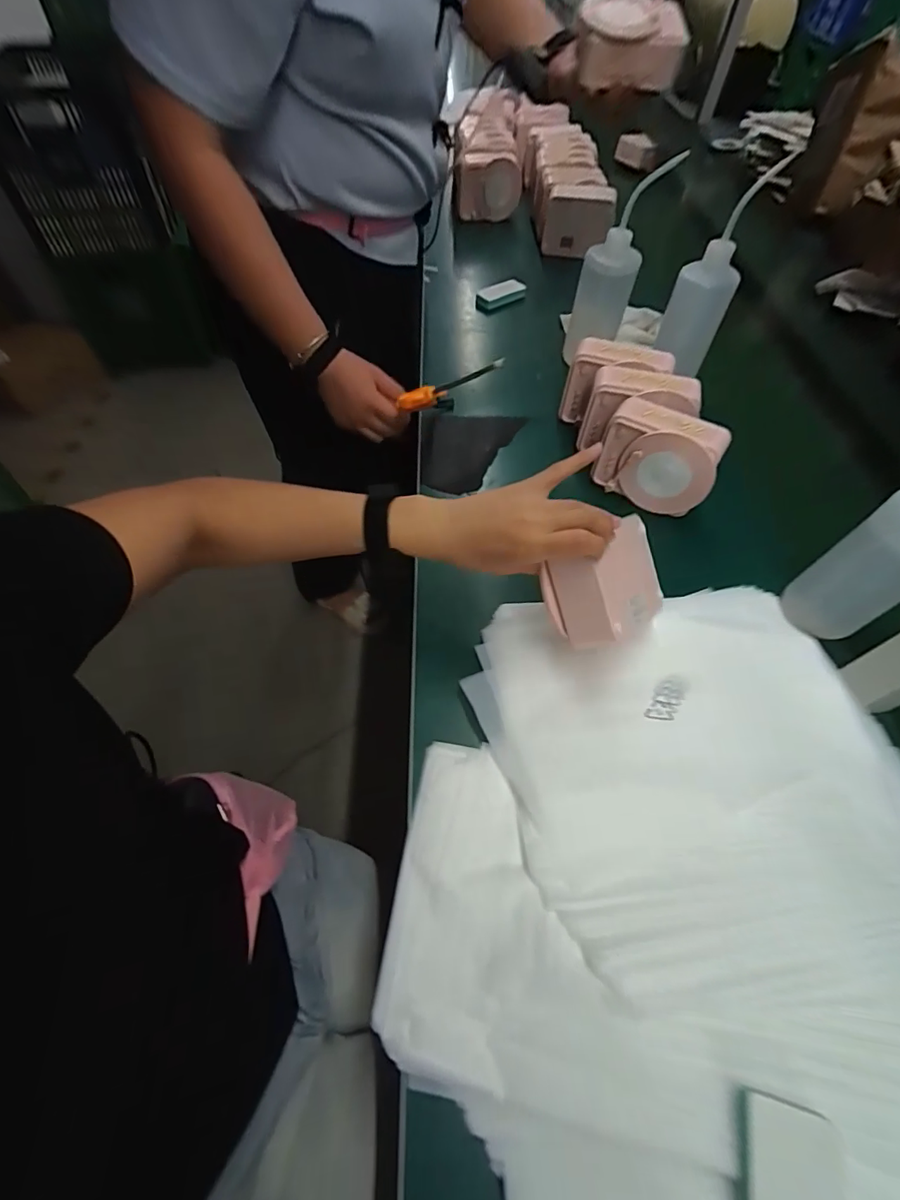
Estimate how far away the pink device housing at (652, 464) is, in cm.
55.2
